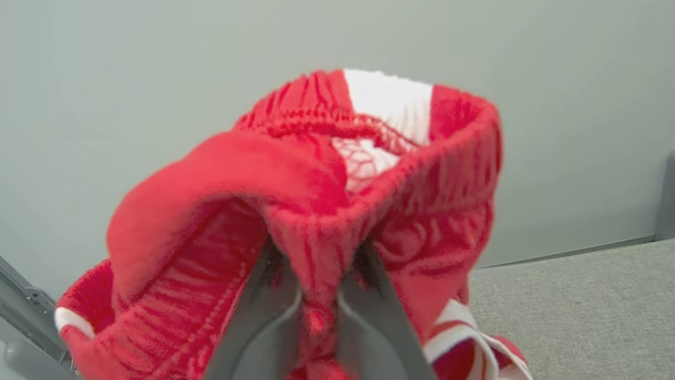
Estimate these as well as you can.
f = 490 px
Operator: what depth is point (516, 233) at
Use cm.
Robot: approx. 67.3 cm
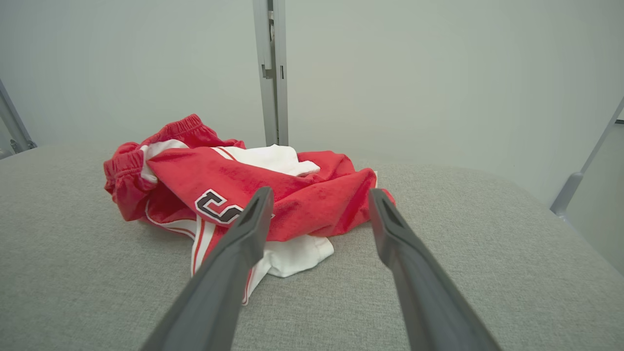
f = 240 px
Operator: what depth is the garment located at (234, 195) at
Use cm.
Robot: approx. 20.9 cm
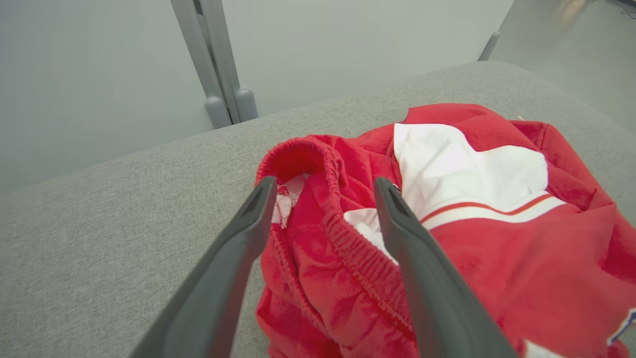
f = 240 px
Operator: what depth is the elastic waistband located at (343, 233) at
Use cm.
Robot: approx. 11.3 cm
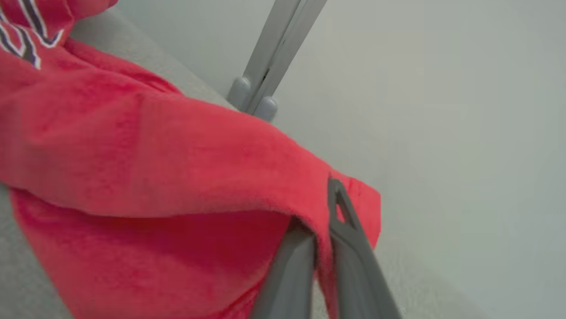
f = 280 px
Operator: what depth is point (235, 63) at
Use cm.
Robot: approx. 60.3 cm
